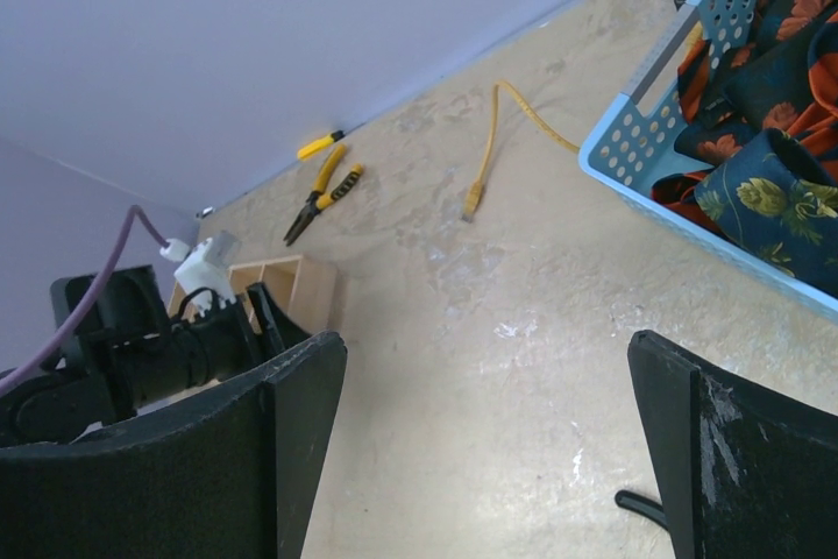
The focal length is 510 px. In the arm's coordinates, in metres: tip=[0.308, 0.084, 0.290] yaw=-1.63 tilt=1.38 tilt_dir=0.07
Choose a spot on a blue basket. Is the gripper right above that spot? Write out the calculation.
Blue basket: at (627, 156)
Spot straight below the gripper: (710, 447)
Gap right in the image ≈ -0.011 m
Gap up in the image ≈ 0.218 m
Image right, in the arm's axes = (cos(yaw), sin(yaw)) = (cos(-1.63), sin(-1.63)) = (-0.059, -0.998)
Image up, in the arm's axes = (-sin(yaw), cos(yaw)) = (0.998, -0.059)
Move = gap right · image right + gap up · image up = -0.011 · (-0.059, -0.998) + 0.218 · (0.998, -0.059) = (0.218, -0.002) m
Goal = tip + move = (0.308, 0.084) + (0.218, -0.002) = (0.526, 0.082) m
Distance to move = √(0.218² + (-0.002)²) = 0.218 m
Lined up (within 0.02 m)? 0.218 ≥ 0.02, so no
